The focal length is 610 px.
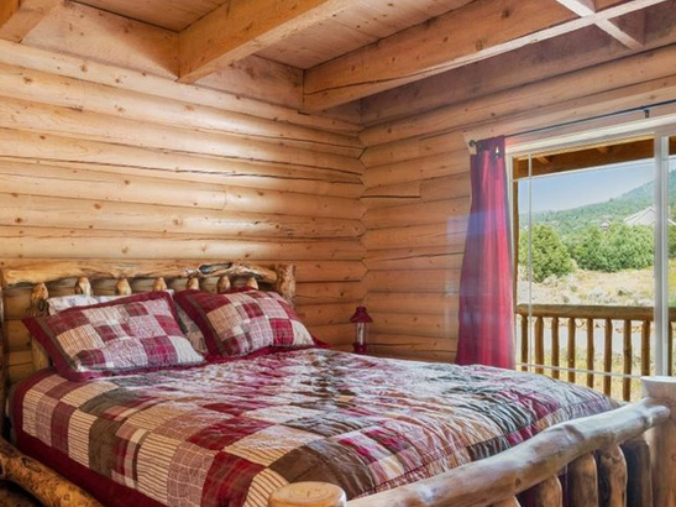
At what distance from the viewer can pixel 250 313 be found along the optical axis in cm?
315

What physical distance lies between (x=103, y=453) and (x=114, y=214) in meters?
1.78

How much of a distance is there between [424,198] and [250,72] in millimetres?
1430

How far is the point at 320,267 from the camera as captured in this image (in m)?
4.34

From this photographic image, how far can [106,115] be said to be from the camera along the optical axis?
331 centimetres

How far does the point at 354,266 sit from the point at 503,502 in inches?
128

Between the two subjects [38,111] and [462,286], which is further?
[462,286]

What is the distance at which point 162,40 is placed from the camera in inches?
139

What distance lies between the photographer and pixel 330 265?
14.5 ft

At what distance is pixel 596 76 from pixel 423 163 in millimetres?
1228

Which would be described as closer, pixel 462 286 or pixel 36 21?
pixel 36 21

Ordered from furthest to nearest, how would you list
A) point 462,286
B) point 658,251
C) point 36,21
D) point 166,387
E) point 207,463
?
1. point 462,286
2. point 658,251
3. point 36,21
4. point 166,387
5. point 207,463

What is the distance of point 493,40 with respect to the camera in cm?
320

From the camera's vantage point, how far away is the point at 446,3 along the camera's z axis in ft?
10.9

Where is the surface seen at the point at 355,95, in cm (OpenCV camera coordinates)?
(10, -99, 399)

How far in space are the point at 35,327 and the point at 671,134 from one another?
3.26 m

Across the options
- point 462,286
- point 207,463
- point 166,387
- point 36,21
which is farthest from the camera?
point 462,286

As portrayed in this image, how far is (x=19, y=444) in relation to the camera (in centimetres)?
248

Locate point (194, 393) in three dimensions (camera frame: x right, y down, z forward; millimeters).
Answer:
(-502, 492, 2077)

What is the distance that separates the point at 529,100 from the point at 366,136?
133 centimetres

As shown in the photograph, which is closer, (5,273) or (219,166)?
(5,273)

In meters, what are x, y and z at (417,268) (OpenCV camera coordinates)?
(0.55, 0.12, 4.31)

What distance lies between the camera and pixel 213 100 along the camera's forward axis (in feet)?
12.5
